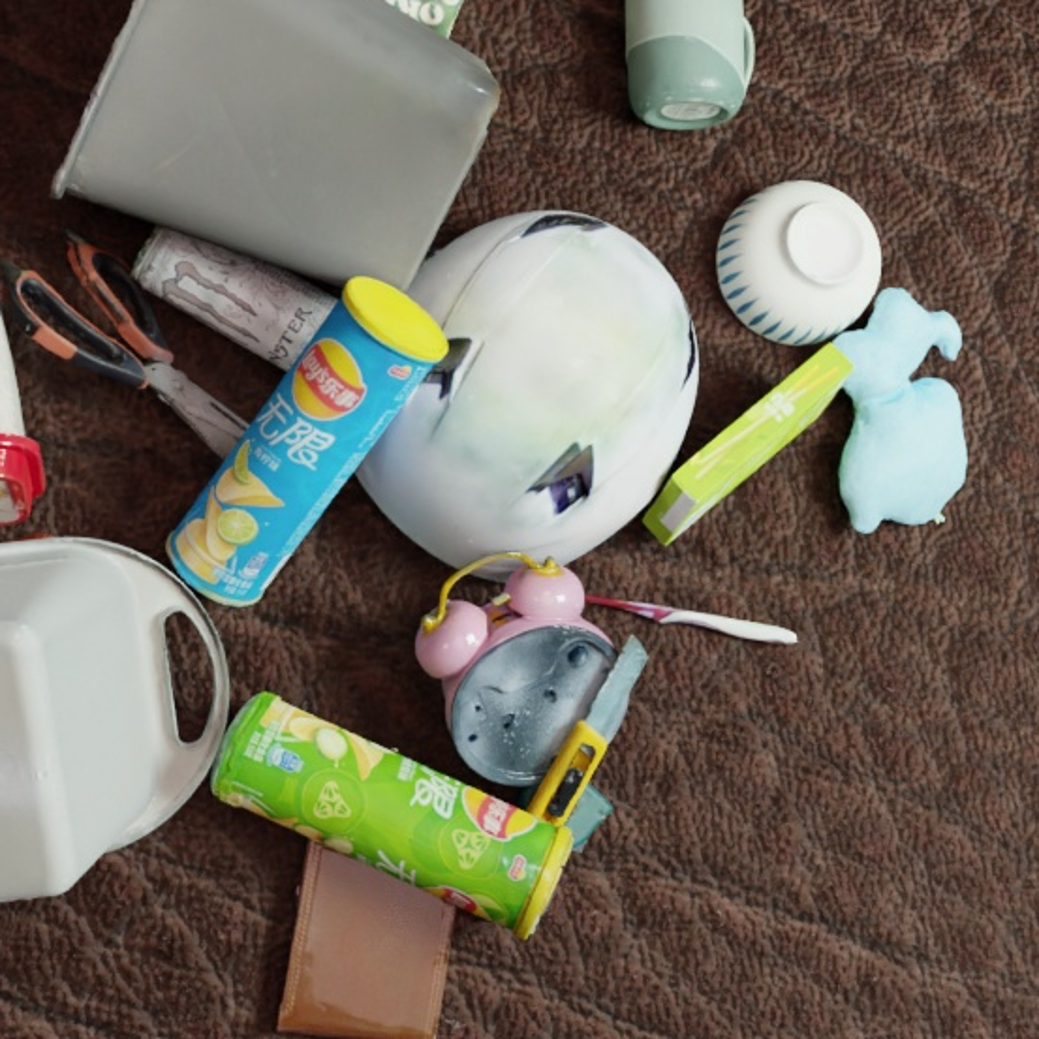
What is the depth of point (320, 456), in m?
1.007
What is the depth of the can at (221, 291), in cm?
111.6
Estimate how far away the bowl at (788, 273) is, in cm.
120.9
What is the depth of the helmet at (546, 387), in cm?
110.8
